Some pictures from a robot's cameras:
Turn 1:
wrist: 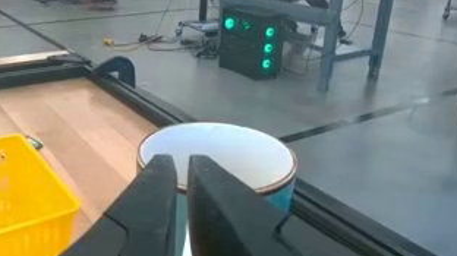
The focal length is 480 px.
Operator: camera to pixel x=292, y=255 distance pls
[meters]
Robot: Pixel x=292, y=255 is at a depth of 0.07 m.
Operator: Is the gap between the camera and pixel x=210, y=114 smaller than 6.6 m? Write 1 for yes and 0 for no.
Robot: 1
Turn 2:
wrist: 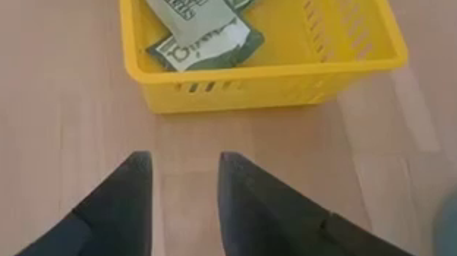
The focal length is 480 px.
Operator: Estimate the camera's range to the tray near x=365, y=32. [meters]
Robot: The distance from the camera to the tray near x=365, y=32 is 0.22 m.
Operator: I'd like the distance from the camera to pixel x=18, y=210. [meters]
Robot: By my estimate, pixel x=18, y=210 is 0.20 m from the camera.
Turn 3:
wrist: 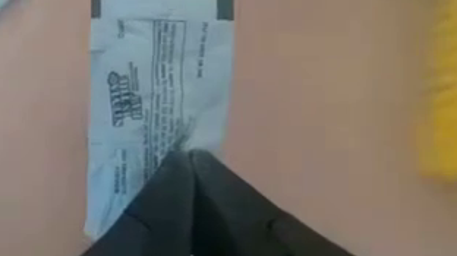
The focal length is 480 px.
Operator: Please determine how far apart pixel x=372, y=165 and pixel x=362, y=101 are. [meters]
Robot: Taking depth into account, pixel x=372, y=165 and pixel x=362, y=101 are 0.02 m apart.
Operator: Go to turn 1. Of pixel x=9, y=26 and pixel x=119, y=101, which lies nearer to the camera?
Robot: Looking at pixel x=9, y=26 and pixel x=119, y=101, the camera sits closer to pixel x=119, y=101.
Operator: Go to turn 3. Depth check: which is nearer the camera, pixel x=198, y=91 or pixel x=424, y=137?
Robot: Checking pixel x=198, y=91 against pixel x=424, y=137, the one with less depth is pixel x=198, y=91.
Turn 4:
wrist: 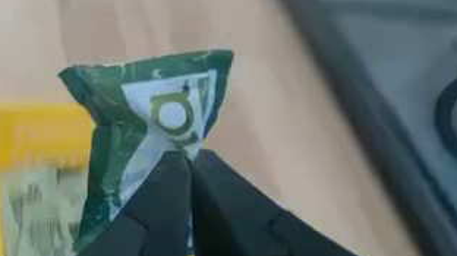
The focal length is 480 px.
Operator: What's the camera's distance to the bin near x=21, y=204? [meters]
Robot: Measured from the camera, the bin near x=21, y=204 is 0.25 m away.
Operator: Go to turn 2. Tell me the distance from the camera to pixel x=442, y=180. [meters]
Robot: The image puts pixel x=442, y=180 at a depth of 0.25 m.
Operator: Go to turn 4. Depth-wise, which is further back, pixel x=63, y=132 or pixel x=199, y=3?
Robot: Checking pixel x=63, y=132 against pixel x=199, y=3, the farther from the camera turns out to be pixel x=199, y=3.
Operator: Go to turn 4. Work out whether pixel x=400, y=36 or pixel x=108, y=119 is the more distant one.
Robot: Of pixel x=400, y=36 and pixel x=108, y=119, the one sitting further away is pixel x=400, y=36.
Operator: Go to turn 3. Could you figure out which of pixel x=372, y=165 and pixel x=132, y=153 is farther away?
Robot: Between pixel x=372, y=165 and pixel x=132, y=153, the object deeper in the scene is pixel x=372, y=165.
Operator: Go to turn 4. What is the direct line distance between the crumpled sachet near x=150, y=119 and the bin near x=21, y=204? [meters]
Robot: Straight-line distance, the crumpled sachet near x=150, y=119 to the bin near x=21, y=204: 0.17 m.
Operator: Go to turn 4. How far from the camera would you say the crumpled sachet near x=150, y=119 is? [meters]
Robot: Along the camera's viewing axis, the crumpled sachet near x=150, y=119 is 0.12 m out.
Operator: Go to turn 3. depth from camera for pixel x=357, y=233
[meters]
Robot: The depth of pixel x=357, y=233 is 0.17 m.
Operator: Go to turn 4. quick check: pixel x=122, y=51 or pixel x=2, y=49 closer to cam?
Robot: Between pixel x=2, y=49 and pixel x=122, y=51, the nearer to the camera turns out to be pixel x=2, y=49.
